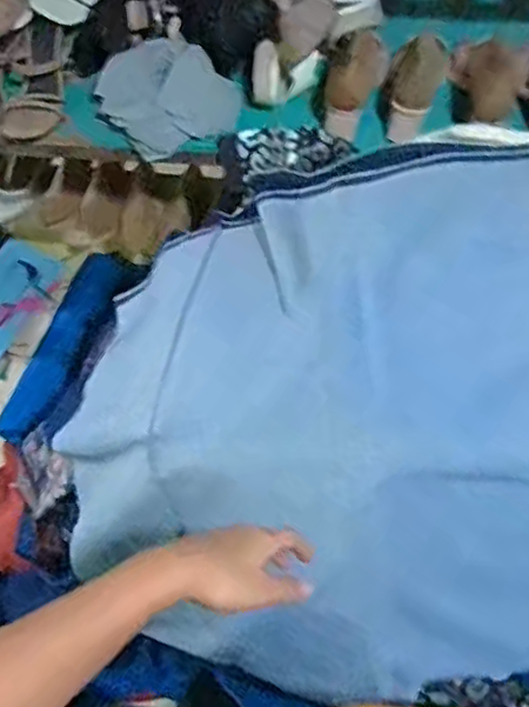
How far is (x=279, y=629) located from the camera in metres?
0.802

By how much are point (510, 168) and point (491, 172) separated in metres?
0.022

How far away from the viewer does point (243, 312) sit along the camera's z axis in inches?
31.23

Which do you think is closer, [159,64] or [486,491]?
[486,491]

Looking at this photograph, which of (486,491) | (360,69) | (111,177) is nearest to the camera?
(486,491)

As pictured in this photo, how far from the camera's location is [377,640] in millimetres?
724

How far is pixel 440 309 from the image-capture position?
0.727 m

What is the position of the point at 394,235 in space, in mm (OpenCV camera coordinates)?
(144, -132, 779)

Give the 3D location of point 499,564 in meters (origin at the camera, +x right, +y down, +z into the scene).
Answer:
(0.229, 0.205, 0.715)

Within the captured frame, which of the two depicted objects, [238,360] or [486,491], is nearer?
[486,491]

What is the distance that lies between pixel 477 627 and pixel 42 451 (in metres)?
0.659

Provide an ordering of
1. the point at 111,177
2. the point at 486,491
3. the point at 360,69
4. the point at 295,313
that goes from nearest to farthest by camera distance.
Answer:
the point at 486,491 < the point at 295,313 < the point at 360,69 < the point at 111,177

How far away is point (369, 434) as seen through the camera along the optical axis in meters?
0.697

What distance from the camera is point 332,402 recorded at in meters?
0.715

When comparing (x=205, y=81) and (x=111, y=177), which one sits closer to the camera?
(x=205, y=81)

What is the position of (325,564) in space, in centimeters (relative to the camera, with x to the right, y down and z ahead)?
(5.9, 20.8, 71.1)

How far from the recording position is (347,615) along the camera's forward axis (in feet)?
2.375

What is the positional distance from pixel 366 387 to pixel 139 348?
0.317 m

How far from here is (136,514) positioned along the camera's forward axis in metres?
0.833

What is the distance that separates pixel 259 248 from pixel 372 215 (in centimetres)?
13.8

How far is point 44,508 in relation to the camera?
1.050 meters

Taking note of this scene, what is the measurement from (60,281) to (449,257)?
1.087 meters

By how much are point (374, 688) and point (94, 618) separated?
0.402m
